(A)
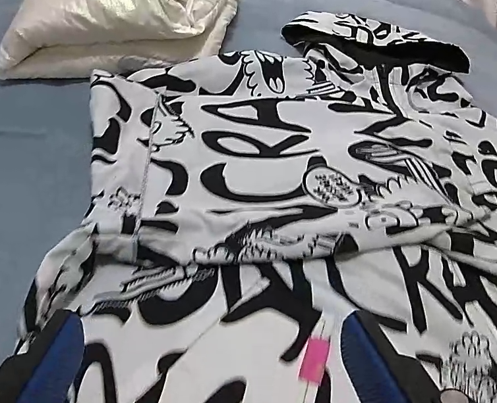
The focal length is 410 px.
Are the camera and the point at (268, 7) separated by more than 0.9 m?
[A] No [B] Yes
A

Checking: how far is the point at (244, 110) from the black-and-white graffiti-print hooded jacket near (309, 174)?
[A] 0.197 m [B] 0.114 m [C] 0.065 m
B

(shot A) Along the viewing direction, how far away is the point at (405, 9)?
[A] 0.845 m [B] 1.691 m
A

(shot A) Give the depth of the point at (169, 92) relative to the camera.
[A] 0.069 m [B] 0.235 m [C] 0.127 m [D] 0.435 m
D

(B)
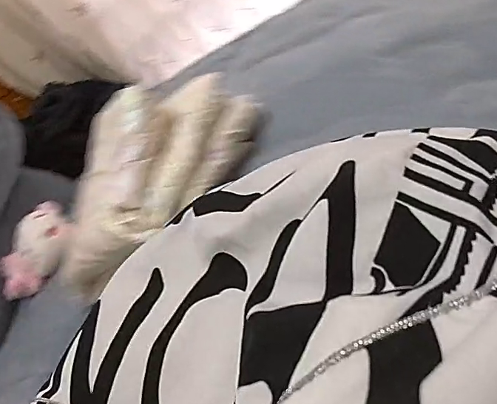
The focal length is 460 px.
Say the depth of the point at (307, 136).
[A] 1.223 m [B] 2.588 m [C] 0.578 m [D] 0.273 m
C

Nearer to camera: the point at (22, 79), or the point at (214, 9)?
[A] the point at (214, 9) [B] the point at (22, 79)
A

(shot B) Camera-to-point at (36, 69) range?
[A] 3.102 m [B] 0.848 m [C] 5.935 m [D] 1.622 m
D

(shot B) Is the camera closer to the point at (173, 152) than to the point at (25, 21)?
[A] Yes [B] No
A

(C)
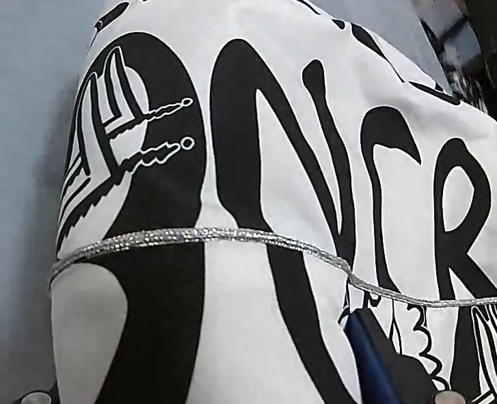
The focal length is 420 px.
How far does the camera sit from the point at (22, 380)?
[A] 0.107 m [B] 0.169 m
B

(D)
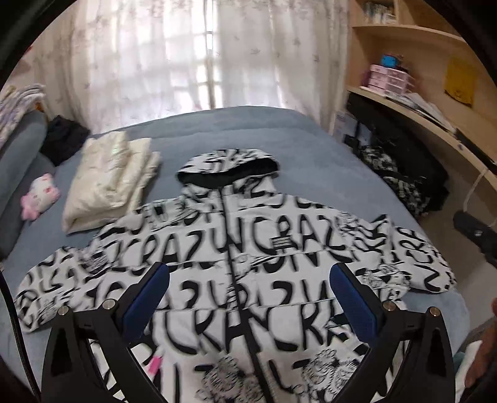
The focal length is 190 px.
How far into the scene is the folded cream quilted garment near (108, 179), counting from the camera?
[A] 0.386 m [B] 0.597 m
A

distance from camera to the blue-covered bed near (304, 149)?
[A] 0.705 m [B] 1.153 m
A

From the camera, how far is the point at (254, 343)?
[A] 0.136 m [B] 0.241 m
B

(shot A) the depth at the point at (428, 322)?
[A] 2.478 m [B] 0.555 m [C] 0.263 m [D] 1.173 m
C

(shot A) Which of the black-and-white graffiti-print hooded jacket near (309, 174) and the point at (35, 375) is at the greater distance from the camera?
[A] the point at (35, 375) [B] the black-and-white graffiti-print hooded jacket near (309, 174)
B

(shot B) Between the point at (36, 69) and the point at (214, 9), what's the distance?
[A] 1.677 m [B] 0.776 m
B

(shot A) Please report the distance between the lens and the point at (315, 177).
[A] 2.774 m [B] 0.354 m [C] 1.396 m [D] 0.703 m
B

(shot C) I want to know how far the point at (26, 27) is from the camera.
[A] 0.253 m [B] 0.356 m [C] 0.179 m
A

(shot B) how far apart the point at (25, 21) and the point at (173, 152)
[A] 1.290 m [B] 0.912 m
A

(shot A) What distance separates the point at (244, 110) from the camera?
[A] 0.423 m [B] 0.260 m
A

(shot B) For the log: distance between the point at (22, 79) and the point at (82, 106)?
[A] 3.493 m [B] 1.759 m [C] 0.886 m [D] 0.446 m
D

